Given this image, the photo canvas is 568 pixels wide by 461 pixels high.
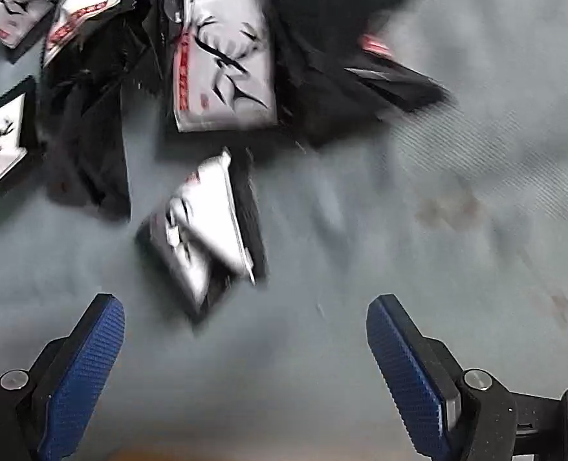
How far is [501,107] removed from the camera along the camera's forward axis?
0.130m

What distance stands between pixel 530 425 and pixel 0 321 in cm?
33.4

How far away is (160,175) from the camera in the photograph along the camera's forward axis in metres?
0.179

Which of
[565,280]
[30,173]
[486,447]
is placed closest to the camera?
[486,447]

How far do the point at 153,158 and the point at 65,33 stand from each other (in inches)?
2.80

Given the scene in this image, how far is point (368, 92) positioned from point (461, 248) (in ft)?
0.234

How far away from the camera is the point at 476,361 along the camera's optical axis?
0.158m

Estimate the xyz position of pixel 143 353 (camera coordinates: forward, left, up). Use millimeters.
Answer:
(211, 78, -71)

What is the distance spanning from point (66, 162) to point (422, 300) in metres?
0.178

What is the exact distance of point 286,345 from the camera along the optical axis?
18.3cm

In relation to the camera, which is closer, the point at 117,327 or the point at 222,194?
the point at 117,327

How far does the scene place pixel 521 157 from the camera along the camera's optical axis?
0.133 m

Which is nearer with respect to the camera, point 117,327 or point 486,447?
point 486,447

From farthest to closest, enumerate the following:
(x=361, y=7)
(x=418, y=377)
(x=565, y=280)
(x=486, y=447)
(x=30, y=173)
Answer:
(x=30, y=173), (x=565, y=280), (x=361, y=7), (x=418, y=377), (x=486, y=447)

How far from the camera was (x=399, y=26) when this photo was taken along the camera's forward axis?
0.435ft

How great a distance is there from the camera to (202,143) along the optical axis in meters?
0.169

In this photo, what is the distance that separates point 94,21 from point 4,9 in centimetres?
9.5

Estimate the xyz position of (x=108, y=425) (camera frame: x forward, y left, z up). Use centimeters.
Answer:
(24.3, 12.0, -14.2)

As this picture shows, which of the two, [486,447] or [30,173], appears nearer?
[486,447]

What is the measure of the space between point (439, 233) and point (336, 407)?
97 millimetres

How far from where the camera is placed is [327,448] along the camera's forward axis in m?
0.192

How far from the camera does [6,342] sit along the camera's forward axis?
0.853ft

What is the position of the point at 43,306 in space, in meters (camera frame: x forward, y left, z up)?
(0.230, 0.158, -0.054)
